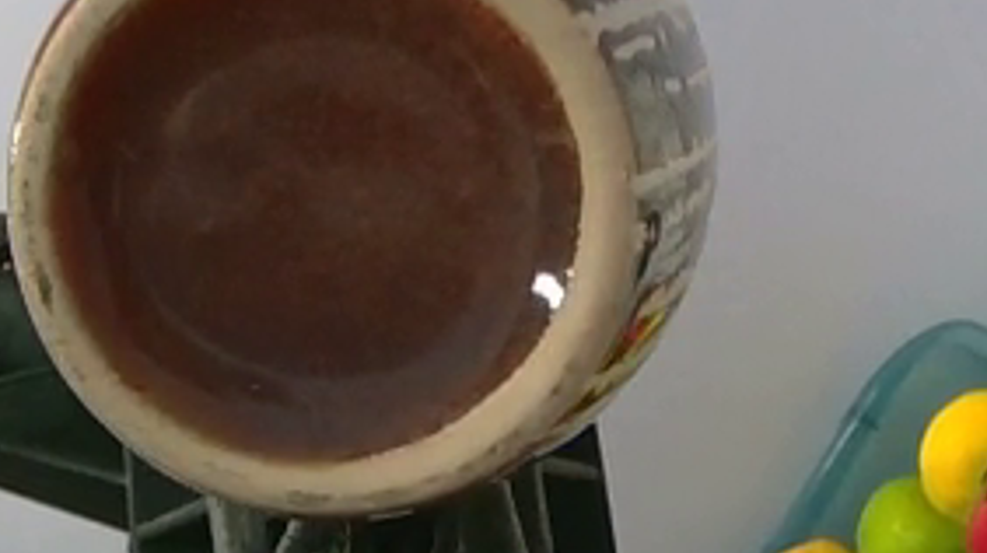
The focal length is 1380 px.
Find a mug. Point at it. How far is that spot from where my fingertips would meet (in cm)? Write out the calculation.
Where the fingertips would meet: at (422, 501), depth ≈ 14.9 cm
Mug: at (365, 138), depth ≈ 10.6 cm
Ahead = object depth − fingertip depth = 10.6 − 14.9 = -4.3 cm
Right of the fingertips ≈ -0.3 cm
Down from the fingertips ≈ -3.3 cm
Total distance = √(ahead² + right² + down²) = √((-4.3)² + (-0.3)² + (-3.3)²) = 5.4 cm
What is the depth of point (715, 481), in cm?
79.6
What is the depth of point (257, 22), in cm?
10.4
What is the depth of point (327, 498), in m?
0.103
